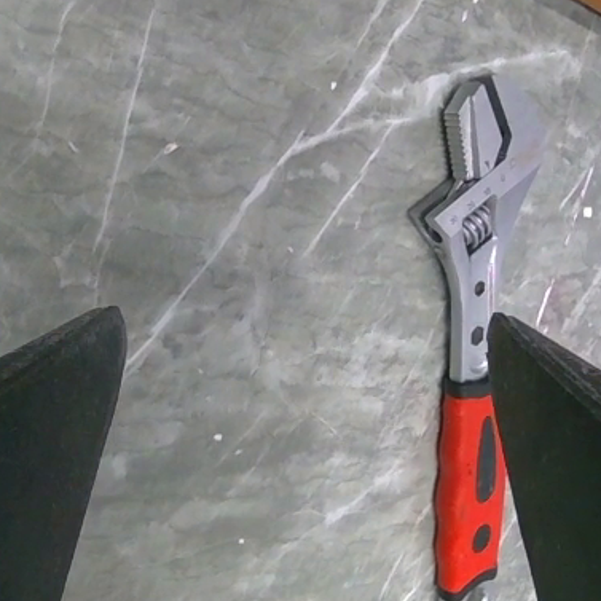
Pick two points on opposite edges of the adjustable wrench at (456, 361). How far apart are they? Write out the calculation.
True size ~ 20.9 cm
Edge pixels: (435, 553), (488, 77)
Size in pixels = sqrt((488 - 435)**2 + (553 - 77)**2) = 479 px
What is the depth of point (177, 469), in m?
0.228
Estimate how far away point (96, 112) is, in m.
0.191
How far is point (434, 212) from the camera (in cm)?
25.7
